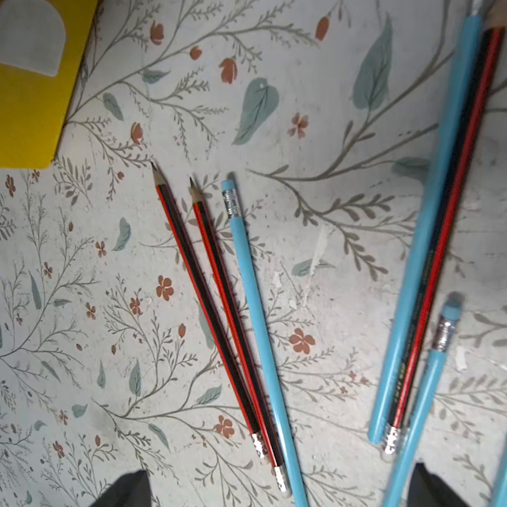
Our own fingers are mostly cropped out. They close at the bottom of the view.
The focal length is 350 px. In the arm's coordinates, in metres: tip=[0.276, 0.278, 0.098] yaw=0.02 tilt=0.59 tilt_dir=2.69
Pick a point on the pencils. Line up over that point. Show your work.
Pencils: at (262, 339)
Spot straight below the gripper: (378, 372)
Error right in the picture: about -0.065 m
Error up in the picture: about 0.004 m
Picture right, in the arm's axes = (cos(yaw), sin(yaw)) = (cos(0.02), sin(0.02)) = (1.000, 0.020)
Picture up, in the arm's axes = (-sin(yaw), cos(yaw)) = (-0.020, 1.000)
Move = error right * picture right + error up * picture up = -0.065 * (1.000, 0.020) + 0.004 * (-0.020, 1.000) = (-0.065, 0.003) m
Target = tip + move = (0.276, 0.278) + (-0.065, 0.003) = (0.211, 0.281) m
Distance to move = sqrt((-0.065)^2 + 0.003^2) = 0.065 m
Lined up already (within 0.02 m)? 0.065 >= 0.02, so no
